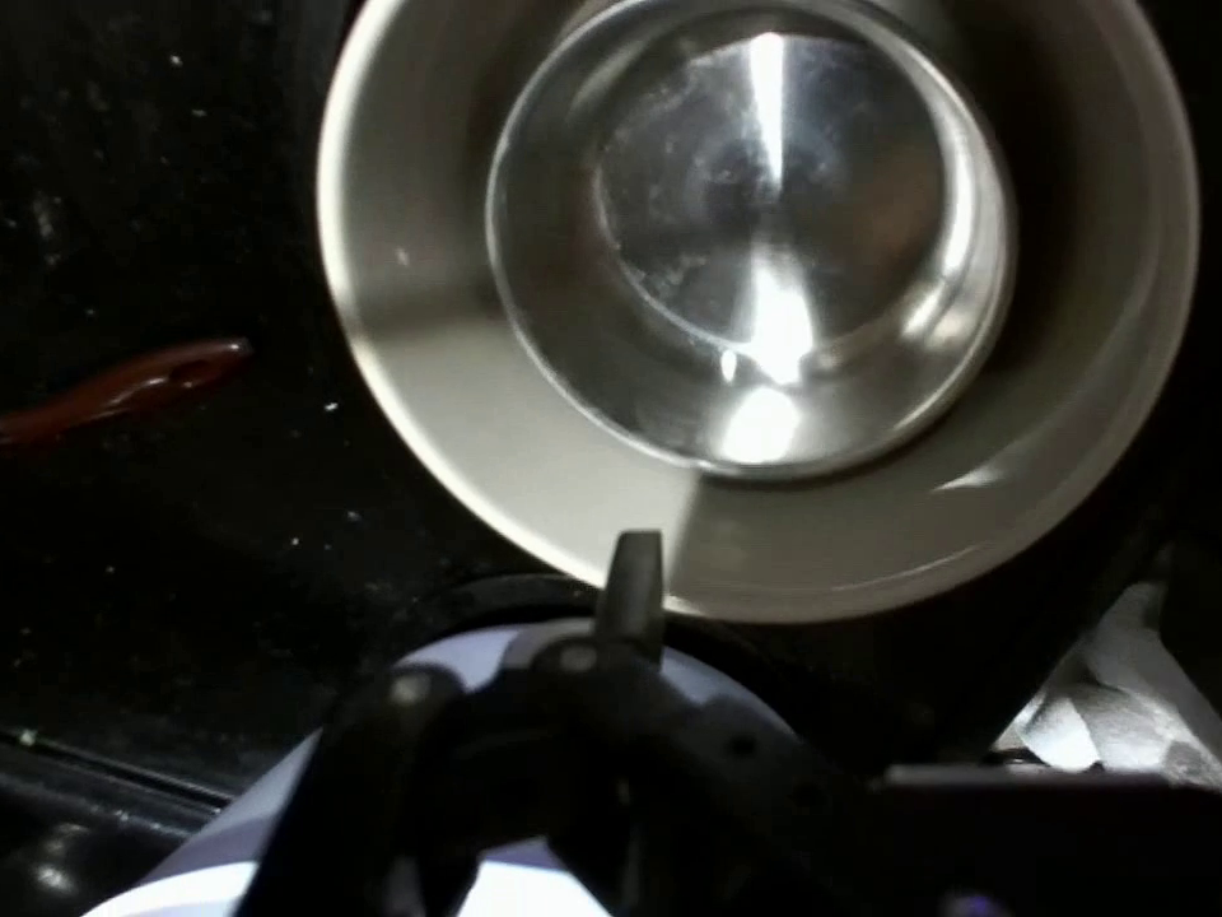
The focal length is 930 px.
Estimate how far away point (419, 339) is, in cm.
22.4
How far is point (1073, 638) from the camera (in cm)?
33.7
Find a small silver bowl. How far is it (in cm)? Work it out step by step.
Position in the image: (750, 199)
Endpoints: (488, 240), (1013, 240)
Apparent size = 1013 - 488 = 525 px
True size ≈ 13.7 cm
Depth = focal length · true size / apparent size = 930 · 13.7 / 525 = 24.3 cm
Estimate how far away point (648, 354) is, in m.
0.272
